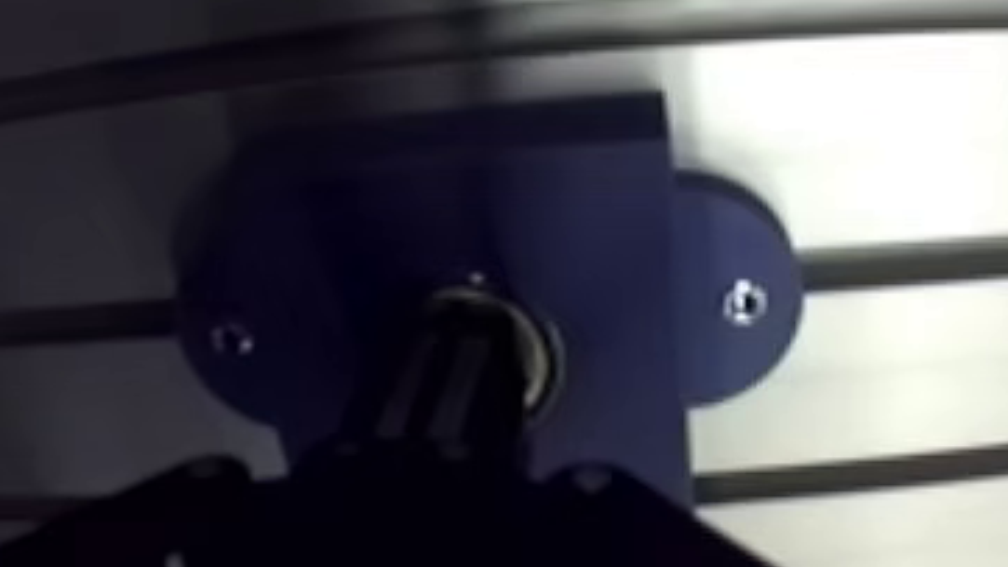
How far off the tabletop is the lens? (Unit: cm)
17.8 cm
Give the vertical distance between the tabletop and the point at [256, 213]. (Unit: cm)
2.4 cm
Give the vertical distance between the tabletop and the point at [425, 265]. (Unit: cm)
2.4 cm
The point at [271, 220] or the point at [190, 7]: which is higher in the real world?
the point at [271, 220]
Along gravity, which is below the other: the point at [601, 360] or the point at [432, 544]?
the point at [601, 360]
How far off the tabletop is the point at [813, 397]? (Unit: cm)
0.0 cm
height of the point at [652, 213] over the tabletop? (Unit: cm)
2.5 cm
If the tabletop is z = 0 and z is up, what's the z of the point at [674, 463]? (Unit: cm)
2.5 cm
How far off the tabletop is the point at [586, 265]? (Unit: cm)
2.5 cm
